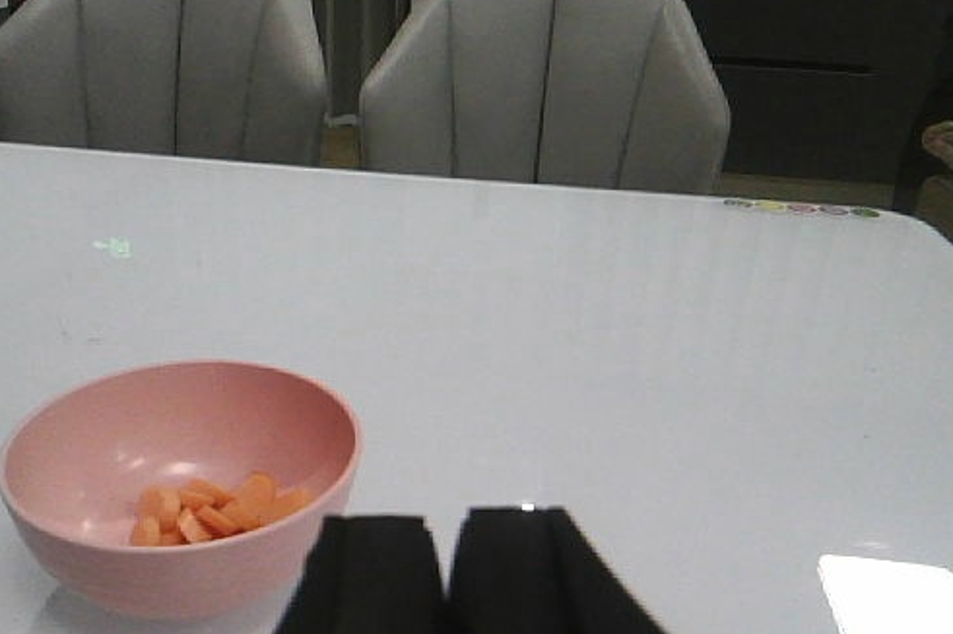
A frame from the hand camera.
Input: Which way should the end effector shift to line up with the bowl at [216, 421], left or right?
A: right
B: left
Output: B
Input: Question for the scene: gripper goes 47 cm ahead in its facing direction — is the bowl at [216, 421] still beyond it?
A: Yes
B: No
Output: B
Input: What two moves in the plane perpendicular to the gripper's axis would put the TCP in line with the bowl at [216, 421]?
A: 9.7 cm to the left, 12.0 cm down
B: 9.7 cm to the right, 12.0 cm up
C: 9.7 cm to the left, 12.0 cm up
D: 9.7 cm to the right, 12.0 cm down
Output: A
